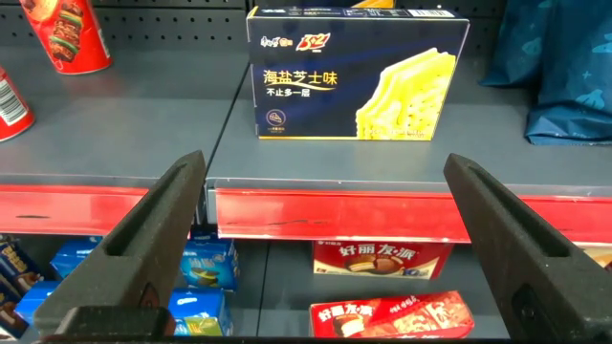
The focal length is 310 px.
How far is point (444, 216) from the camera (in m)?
0.250
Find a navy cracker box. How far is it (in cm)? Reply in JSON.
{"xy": [354, 65], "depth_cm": 25.0}
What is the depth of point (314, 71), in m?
0.254
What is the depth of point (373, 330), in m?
0.467
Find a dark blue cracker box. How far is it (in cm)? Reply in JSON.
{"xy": [208, 263], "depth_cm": 57.3}
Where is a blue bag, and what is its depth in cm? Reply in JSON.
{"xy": [570, 116], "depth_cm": 28.4}
